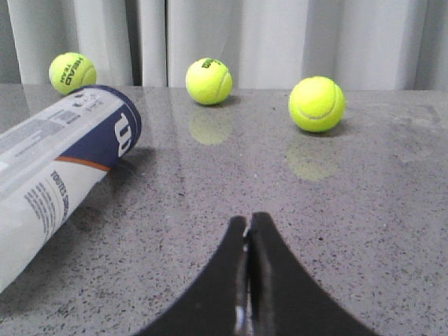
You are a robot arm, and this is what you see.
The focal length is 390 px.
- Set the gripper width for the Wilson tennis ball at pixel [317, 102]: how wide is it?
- 66 millimetres
